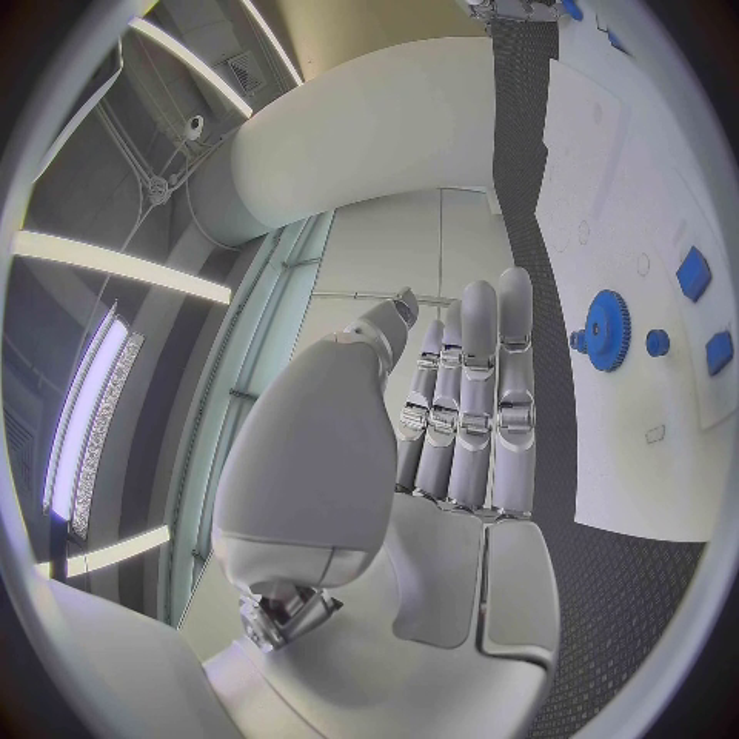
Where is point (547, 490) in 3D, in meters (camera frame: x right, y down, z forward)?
(0.258, 0.141, 0.228)

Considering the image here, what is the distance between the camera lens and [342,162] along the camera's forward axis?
1.002m

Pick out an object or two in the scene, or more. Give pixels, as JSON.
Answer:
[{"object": "gear", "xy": [608, 327]}]

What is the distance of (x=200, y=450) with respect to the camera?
145.7 centimetres

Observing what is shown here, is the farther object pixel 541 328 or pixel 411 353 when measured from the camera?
pixel 411 353

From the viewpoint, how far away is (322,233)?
2.001 m

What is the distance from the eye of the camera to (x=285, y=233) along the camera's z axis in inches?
79.02

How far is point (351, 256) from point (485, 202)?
1084 millimetres

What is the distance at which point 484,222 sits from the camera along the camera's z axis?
47.94 inches

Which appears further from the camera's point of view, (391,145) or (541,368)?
(391,145)

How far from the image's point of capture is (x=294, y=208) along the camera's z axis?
131.3 cm

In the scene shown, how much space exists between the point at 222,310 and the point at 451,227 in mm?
1918

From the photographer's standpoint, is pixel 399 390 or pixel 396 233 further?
pixel 396 233

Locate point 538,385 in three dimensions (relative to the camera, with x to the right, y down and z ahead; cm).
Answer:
(28.3, 1.9, 29.5)

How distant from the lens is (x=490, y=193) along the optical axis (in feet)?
3.574

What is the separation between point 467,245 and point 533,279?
109.8 cm

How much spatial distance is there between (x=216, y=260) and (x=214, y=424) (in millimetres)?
1253

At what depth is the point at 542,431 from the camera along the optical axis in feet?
0.875
